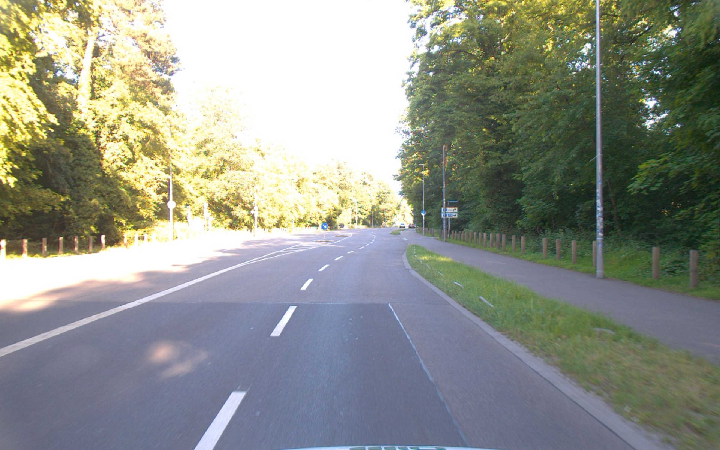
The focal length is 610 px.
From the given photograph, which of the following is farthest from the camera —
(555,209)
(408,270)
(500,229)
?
(500,229)

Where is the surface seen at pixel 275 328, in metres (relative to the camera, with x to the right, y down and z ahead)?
(-1.34, 1.51, 8.97)

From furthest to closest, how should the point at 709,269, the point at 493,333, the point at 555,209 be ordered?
the point at 555,209 > the point at 709,269 > the point at 493,333

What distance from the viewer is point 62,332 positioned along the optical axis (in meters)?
8.53

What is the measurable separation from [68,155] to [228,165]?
38.5 m

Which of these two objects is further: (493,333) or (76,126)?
(76,126)

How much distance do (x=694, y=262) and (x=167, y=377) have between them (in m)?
14.7

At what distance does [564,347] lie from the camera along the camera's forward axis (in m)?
7.27

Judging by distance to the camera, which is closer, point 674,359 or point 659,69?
point 674,359

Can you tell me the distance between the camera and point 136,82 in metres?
37.0

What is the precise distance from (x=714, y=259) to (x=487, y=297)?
6997mm

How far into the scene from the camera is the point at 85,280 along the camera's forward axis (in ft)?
53.3

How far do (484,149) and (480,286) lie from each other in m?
24.6

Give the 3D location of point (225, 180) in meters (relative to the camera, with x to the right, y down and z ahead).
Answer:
(-16.00, -4.45, 68.79)

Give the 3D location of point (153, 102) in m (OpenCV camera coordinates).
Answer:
(-16.06, -8.58, 45.85)

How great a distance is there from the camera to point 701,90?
47.3ft

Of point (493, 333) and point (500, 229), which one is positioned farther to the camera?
point (500, 229)

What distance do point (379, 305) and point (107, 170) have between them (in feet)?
116

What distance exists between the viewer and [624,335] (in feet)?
26.1

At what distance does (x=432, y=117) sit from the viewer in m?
35.0

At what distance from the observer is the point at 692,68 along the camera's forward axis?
15280 mm

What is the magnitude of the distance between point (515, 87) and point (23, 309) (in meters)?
25.9

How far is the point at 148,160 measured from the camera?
41532 millimetres
